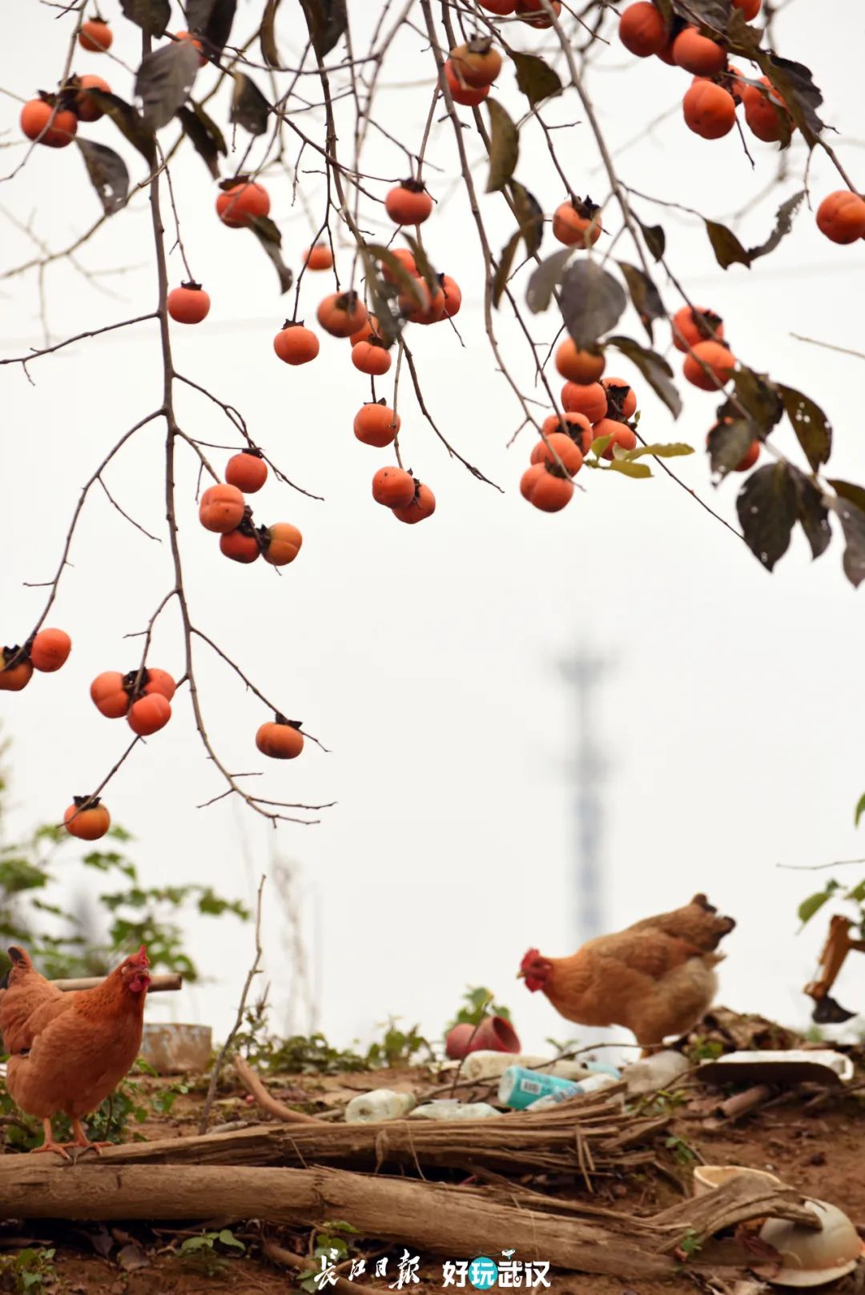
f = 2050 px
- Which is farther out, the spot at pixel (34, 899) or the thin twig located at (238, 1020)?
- the spot at pixel (34, 899)
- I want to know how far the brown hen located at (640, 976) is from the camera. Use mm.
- about 4459 mm
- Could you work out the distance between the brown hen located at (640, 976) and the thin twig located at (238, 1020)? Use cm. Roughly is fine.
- about 114 cm
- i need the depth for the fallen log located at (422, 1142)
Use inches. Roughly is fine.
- about 140 in
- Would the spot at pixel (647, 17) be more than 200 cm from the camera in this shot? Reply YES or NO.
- YES
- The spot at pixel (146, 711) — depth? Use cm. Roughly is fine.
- about 277 cm
